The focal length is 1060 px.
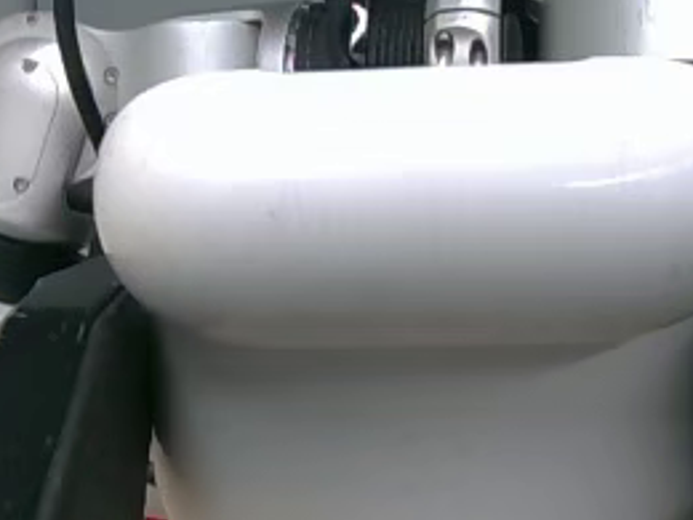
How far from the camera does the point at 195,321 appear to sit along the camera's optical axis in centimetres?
8.2

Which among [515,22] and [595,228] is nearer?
[595,228]

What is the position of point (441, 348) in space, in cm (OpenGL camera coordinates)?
(0.8, -0.7, -8.7)

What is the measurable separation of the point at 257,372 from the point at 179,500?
0.017 metres

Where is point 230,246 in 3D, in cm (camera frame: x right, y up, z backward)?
(-0.8, 0.1, -7.6)

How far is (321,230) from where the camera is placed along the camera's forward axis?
7.6 cm

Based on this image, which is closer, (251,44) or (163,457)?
(163,457)

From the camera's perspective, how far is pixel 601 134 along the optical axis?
0.075m

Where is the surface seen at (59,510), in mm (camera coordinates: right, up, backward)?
(-18, -16, -65)

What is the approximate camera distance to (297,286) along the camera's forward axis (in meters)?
0.078

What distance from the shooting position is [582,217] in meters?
0.074

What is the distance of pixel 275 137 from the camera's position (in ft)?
0.253

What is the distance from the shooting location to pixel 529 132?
0.076 metres

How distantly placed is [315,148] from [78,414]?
2.5cm

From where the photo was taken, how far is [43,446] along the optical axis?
0.222ft

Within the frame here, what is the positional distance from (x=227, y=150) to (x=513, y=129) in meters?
0.021

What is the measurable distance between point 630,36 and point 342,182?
0.628 feet

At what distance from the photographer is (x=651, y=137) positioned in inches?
2.95

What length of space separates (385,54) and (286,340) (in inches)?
8.28

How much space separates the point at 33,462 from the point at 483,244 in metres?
0.034
